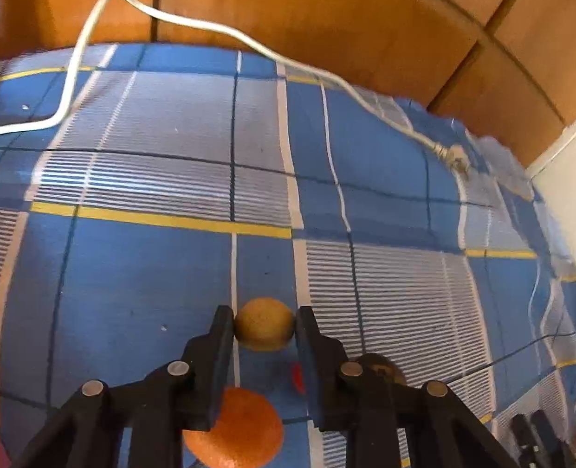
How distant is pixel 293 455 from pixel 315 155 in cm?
20.0

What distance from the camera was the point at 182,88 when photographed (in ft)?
0.658

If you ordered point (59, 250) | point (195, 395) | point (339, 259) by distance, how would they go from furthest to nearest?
point (339, 259)
point (59, 250)
point (195, 395)

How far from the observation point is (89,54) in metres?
0.188

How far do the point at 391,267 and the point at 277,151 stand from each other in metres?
0.116

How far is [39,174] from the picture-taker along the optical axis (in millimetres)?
126

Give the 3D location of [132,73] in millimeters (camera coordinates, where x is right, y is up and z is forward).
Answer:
(-132, 143, 193)

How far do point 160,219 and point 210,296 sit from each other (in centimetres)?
5.1

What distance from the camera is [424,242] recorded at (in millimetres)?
215

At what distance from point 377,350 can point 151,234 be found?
147 mm

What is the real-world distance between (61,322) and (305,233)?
0.148 metres

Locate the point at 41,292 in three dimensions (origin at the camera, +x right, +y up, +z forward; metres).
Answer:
(-0.124, -0.030, 0.102)

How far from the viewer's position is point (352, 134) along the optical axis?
0.748ft

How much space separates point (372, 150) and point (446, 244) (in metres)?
0.106

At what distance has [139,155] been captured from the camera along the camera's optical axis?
15.9 centimetres

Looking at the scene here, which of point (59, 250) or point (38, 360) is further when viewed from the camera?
point (59, 250)

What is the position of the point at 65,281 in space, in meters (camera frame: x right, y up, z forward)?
(-0.112, -0.024, 0.111)

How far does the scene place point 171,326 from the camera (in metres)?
0.124

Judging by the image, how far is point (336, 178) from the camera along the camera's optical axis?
0.210 m

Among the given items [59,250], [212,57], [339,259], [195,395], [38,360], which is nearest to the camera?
[195,395]

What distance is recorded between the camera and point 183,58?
0.711ft

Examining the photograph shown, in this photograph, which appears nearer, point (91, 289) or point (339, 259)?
point (91, 289)

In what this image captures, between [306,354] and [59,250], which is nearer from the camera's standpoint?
[306,354]
